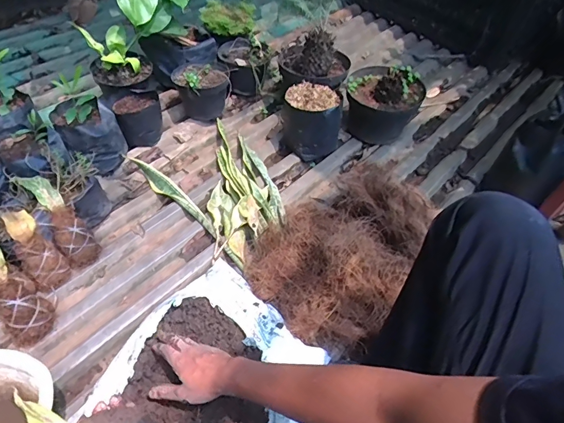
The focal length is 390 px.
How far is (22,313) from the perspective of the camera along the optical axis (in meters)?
0.680

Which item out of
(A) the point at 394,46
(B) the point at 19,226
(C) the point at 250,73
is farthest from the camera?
(A) the point at 394,46

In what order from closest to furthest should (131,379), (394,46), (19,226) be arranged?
(131,379), (19,226), (394,46)

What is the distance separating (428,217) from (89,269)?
0.738m

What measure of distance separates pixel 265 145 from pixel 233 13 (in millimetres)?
483

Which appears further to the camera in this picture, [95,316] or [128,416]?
[95,316]

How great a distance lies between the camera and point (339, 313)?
733mm

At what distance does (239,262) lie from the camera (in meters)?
0.864

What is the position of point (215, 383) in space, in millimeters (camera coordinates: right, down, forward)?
(-96, 247, 553)

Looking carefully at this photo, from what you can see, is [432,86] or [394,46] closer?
[432,86]

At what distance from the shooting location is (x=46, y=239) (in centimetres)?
76.9

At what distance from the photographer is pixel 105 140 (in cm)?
96.7

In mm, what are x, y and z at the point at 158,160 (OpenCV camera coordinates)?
(-351, -144, 1081)

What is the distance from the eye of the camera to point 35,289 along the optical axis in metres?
0.754

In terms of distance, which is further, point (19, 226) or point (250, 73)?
point (250, 73)

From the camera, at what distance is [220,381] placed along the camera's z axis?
0.551 m

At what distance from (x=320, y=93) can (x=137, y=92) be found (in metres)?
0.507

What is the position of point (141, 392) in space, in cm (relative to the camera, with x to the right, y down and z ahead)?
(-23.2, 29.9, 62.6)

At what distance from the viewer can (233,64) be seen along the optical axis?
1.248 m

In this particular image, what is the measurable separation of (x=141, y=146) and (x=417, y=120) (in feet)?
2.771

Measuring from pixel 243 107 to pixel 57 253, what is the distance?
28.79 inches

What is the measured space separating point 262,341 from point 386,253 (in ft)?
0.940

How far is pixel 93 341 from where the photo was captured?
738 mm
